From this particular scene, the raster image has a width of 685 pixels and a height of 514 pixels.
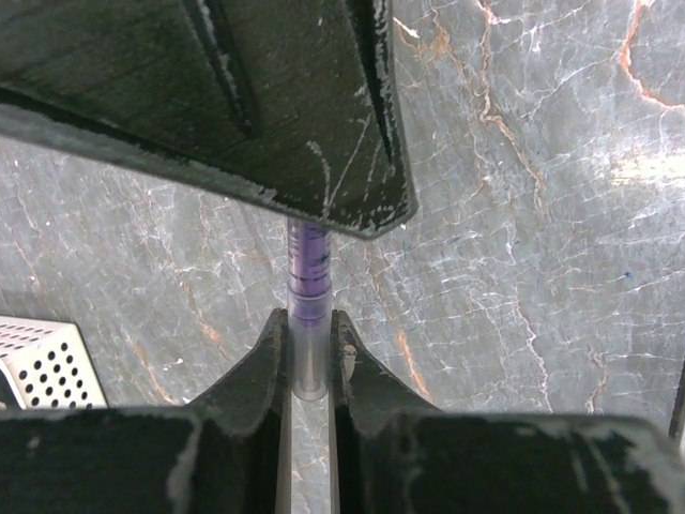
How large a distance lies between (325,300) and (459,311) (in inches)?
8.30

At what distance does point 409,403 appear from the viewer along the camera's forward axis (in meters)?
0.077

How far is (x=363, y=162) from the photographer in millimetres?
79

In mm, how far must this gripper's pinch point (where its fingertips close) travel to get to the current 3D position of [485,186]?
165

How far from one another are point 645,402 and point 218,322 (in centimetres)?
30.8

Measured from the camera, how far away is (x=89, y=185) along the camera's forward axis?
37.9cm

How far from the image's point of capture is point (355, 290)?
329 mm

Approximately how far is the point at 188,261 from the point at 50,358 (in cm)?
18.8

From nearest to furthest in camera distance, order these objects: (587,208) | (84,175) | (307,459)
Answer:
(307,459)
(587,208)
(84,175)

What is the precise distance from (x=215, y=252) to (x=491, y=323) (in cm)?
21.0

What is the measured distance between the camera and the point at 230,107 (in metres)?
0.063

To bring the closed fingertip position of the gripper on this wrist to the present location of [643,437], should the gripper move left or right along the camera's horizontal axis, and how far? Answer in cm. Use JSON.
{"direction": "right", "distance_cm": 3.2}

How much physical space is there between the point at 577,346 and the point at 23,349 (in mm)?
454

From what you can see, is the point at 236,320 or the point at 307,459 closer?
the point at 307,459

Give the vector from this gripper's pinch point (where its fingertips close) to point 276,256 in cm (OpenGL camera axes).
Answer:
(-3.9, 1.9, -19.2)

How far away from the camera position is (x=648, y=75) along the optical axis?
0.227 meters

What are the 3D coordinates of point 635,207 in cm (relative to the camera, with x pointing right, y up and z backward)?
(15.4, 2.6, -25.0)

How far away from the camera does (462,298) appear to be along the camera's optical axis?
11.92 inches

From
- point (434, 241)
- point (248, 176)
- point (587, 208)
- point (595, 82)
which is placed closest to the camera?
point (248, 176)

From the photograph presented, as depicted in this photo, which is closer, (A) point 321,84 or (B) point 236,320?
(A) point 321,84

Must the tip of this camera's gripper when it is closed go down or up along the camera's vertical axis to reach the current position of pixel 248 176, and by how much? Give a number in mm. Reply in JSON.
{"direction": "up", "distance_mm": 31}

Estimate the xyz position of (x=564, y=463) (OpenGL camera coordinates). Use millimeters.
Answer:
(15, -14, -33)

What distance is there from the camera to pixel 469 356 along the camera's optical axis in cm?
31.8

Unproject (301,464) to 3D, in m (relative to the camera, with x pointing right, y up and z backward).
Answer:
(-0.007, -0.033, -0.073)

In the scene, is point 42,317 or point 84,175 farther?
point 42,317

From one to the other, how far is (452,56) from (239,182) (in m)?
0.220

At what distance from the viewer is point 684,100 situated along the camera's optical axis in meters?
0.226
